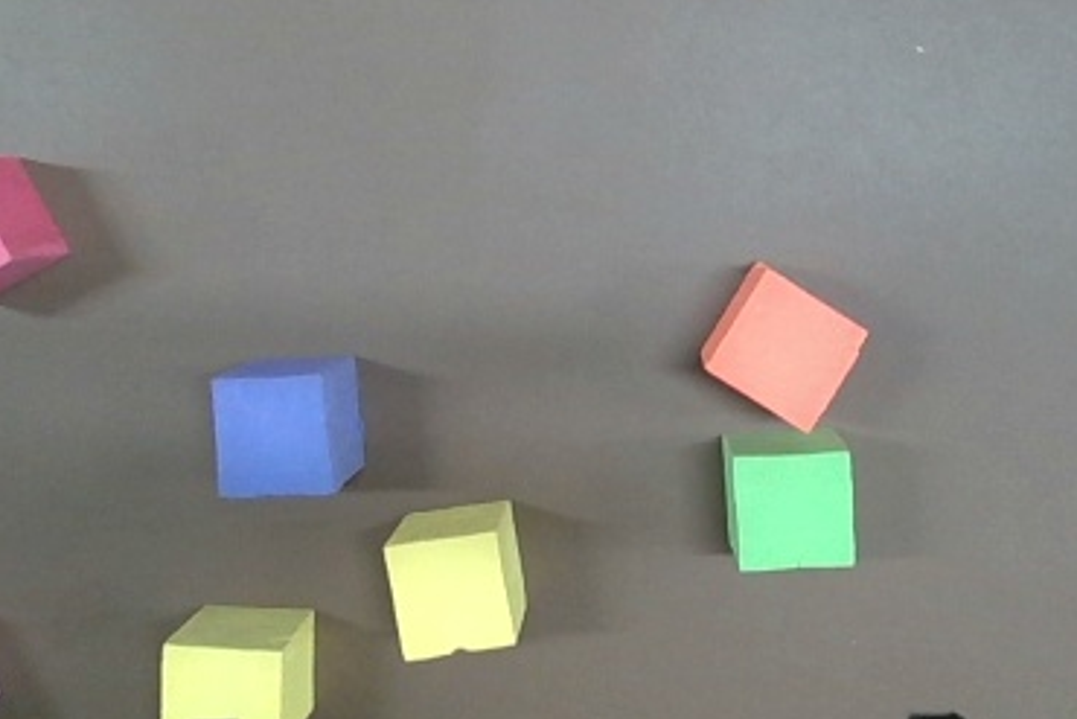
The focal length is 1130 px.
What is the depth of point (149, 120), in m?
0.60
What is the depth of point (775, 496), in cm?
55.8
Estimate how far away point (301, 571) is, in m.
0.63
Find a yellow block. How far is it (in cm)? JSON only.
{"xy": [234, 665], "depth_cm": 58.1}
